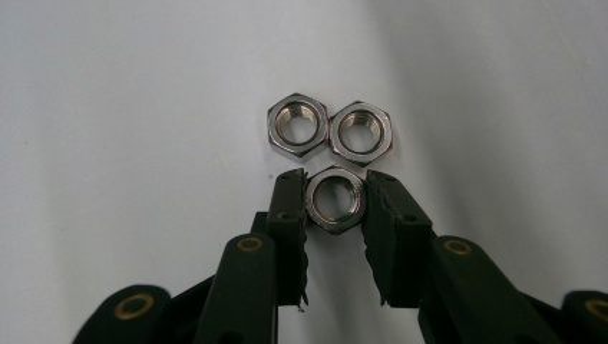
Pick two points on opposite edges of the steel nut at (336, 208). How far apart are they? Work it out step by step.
Real size ~ 1.9 cm
Opposite edges: (336, 166), (336, 234)
Apparent size = 234 - 166 = 68 px
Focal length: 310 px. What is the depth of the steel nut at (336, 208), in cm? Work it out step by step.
Distance from the camera = focal length * real size / apparent size = 310 * 1.9 / 68 = 8.7 cm
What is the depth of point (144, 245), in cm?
11.3
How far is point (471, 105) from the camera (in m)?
0.12
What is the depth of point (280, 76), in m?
0.12
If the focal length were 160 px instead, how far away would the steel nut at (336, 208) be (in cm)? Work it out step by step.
Distance from the camera = focal length * real size / apparent size = 160 * 1.9 / 68 = 4.5 cm
